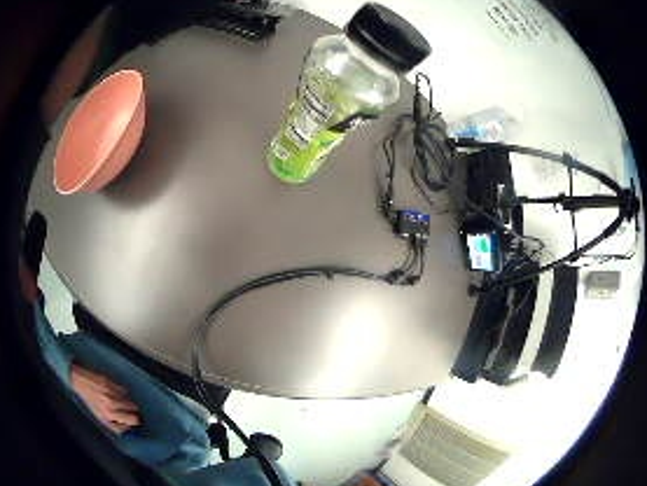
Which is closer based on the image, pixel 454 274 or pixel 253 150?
pixel 253 150

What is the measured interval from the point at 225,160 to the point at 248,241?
4.37 inches

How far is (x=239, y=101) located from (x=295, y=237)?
222 millimetres

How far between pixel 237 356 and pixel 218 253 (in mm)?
137

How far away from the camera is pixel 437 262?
13.16 inches

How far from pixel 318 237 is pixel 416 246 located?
180mm

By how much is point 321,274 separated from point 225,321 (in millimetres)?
137

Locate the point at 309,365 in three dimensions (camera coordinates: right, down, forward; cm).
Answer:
(-2.0, 18.0, 22.5)

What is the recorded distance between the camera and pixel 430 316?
0.323 metres

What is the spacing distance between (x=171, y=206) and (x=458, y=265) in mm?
561

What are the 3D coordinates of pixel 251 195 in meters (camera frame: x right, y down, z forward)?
(-0.089, -0.059, 0.204)

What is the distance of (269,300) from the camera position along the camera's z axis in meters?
0.211

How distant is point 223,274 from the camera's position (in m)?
0.189

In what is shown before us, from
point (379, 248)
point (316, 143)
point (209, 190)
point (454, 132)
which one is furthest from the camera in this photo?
point (454, 132)

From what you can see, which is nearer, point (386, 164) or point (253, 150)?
point (253, 150)

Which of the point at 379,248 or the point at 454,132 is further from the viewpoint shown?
the point at 454,132

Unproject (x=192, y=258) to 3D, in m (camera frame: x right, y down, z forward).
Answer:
(-0.154, 0.018, 0.178)

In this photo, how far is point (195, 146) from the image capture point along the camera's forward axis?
0.178 meters

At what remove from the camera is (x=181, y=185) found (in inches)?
6.80

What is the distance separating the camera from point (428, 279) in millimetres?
320

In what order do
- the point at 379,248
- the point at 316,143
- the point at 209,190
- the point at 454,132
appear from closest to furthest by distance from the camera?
the point at 316,143 → the point at 209,190 → the point at 379,248 → the point at 454,132

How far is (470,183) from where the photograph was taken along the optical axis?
0.391 metres

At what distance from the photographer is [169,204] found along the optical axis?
16.8 cm
